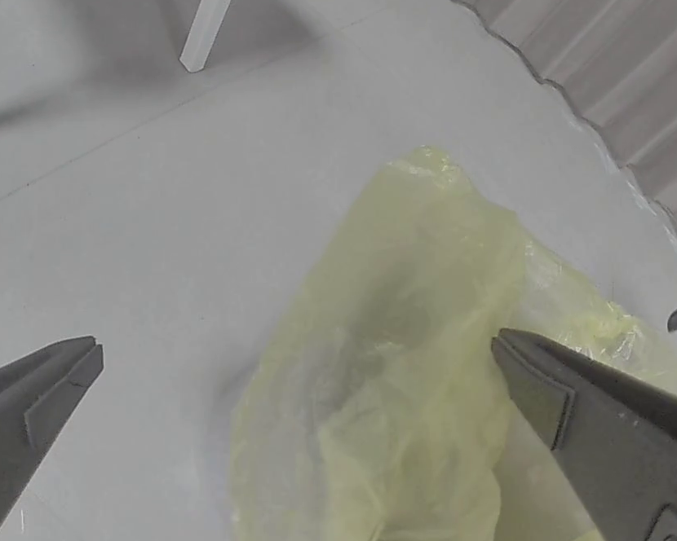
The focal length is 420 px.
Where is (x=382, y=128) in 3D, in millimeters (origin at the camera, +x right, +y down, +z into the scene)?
(75, -226, 662)

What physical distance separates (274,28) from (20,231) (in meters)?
0.523

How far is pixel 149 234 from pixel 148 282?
5.0 cm

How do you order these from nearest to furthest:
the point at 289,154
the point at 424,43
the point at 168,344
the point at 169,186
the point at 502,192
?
the point at 168,344 < the point at 169,186 < the point at 289,154 < the point at 502,192 < the point at 424,43

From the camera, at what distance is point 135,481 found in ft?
1.054

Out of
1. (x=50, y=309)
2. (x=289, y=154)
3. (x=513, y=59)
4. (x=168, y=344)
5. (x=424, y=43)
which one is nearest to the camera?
(x=50, y=309)

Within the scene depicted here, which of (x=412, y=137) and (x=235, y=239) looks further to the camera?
(x=412, y=137)

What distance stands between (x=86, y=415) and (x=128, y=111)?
12.88 inches

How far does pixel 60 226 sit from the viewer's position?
349 millimetres

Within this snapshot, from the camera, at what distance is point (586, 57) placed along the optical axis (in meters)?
1.106

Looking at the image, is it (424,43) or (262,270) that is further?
(424,43)

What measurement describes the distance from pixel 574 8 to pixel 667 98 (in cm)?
39.9

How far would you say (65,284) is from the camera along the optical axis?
33.8 cm

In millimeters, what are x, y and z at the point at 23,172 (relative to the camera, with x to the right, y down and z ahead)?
(-308, -78, 339)

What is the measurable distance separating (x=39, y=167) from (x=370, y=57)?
624mm

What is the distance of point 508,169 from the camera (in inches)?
32.73

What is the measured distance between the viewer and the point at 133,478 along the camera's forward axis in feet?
1.055

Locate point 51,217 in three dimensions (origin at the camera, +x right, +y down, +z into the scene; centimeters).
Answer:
(-26.9, -3.6, 34.7)

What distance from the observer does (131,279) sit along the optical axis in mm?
375

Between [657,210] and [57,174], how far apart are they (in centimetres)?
165.5

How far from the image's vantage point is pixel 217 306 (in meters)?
0.414

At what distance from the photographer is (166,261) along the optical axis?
40.0cm
